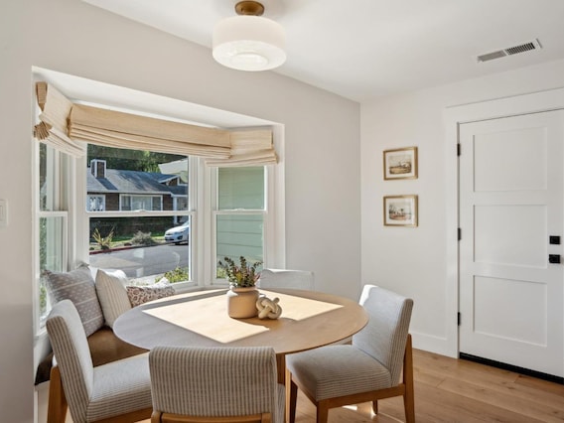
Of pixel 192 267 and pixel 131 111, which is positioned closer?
pixel 131 111

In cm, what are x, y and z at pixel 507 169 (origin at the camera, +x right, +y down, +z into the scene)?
(188, -35, 301)

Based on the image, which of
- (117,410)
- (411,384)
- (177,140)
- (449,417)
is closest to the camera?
(117,410)

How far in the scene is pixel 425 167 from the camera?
11.3 ft

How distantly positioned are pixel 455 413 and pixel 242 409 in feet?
6.04

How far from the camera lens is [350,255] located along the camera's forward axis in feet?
12.3

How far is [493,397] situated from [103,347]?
2.61 metres

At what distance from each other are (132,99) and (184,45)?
500 mm

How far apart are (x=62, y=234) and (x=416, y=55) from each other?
2799 millimetres

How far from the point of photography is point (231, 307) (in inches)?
72.3

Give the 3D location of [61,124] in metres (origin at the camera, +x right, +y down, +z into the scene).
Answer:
(-1.28, -0.50, 2.17)

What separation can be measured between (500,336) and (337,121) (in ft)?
7.90

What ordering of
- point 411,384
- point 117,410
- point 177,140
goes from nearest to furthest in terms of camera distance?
point 117,410 < point 411,384 < point 177,140

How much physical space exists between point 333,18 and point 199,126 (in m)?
1.34

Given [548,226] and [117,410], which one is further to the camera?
[548,226]

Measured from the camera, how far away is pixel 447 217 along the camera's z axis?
131 inches

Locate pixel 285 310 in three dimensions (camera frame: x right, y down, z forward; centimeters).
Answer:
(2, 53, 196)

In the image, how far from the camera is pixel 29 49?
1.88 metres

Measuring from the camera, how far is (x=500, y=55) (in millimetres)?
2675

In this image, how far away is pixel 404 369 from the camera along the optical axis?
6.34ft

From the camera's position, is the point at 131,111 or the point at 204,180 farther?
the point at 204,180

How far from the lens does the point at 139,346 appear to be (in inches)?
57.7

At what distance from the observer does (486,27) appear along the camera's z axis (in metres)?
2.27
